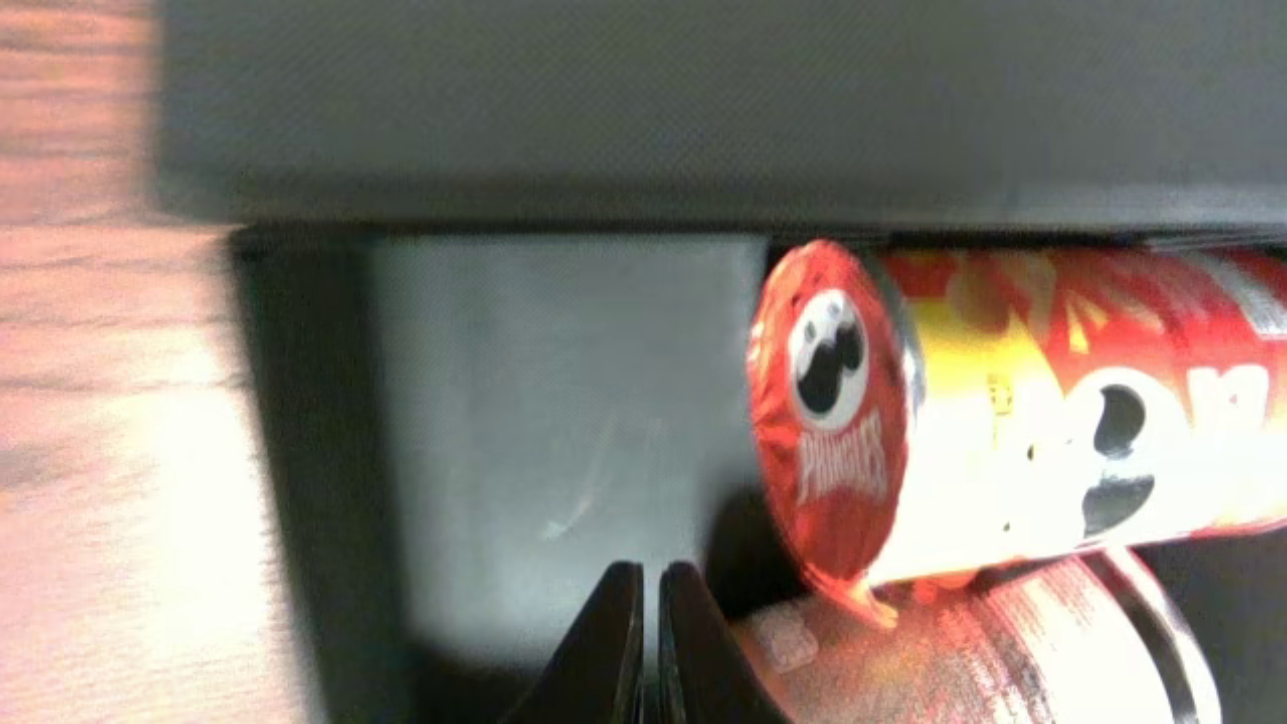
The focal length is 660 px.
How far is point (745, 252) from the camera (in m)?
0.158
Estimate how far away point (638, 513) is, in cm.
17.3
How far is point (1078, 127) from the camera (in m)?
0.084
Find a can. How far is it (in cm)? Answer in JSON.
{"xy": [1020, 401], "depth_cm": 10.6}
